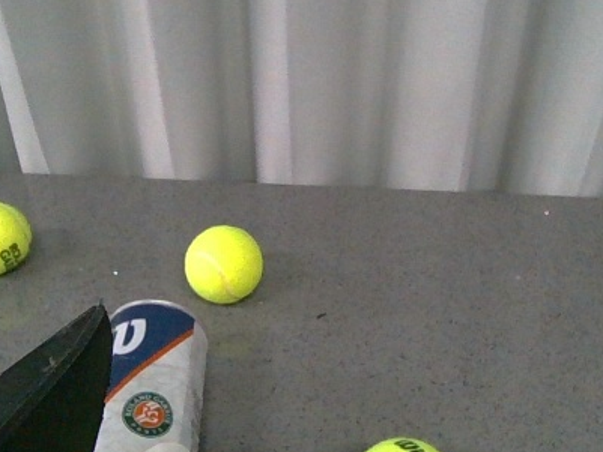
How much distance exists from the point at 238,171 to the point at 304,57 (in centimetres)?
18.2

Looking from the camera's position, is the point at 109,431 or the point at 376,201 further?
the point at 376,201

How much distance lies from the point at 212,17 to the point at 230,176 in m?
0.202

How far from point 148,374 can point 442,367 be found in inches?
9.02

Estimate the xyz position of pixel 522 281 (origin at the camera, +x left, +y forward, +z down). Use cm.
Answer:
(-21.0, 57.0, 5.2)

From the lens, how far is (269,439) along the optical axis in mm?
414

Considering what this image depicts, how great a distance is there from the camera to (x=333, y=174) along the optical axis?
0.734 metres

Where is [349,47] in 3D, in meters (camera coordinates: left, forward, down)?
(-0.052, 0.643, -0.195)

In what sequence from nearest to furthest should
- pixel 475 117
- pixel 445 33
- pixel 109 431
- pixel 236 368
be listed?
1. pixel 109 431
2. pixel 236 368
3. pixel 445 33
4. pixel 475 117

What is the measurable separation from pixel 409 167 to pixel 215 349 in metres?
0.347

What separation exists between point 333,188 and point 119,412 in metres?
0.437

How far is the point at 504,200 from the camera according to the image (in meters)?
0.710

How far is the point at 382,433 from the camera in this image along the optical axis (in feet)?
1.377

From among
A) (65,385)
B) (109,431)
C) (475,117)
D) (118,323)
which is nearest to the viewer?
(65,385)

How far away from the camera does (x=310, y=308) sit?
53.2 centimetres

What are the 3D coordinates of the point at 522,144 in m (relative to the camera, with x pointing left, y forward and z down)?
(-0.265, 0.711, -0.098)

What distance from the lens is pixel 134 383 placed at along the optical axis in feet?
1.192

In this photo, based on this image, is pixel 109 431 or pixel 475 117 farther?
pixel 475 117

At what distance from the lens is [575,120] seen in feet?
2.183

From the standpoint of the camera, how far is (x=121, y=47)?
65.0 centimetres

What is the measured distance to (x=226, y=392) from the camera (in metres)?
0.448

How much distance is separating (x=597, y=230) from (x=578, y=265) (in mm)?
84
